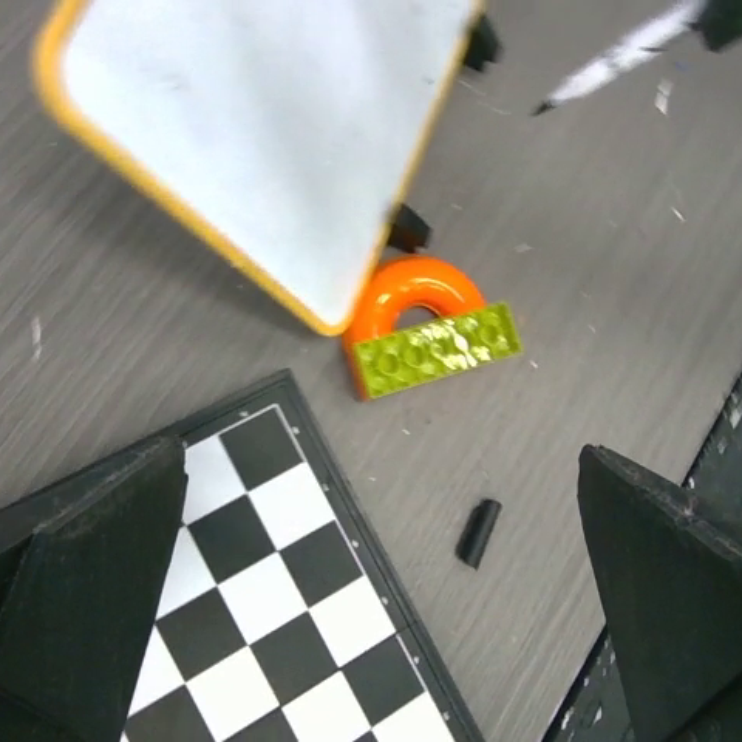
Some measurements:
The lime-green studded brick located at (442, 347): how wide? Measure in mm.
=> Roughly 33 millimeters
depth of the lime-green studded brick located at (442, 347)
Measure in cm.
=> Roughly 38.7 centimeters
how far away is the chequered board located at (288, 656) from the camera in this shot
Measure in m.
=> Roughly 0.353 meters
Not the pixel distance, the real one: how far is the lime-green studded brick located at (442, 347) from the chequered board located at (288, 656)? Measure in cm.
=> Roughly 18.8 centimeters
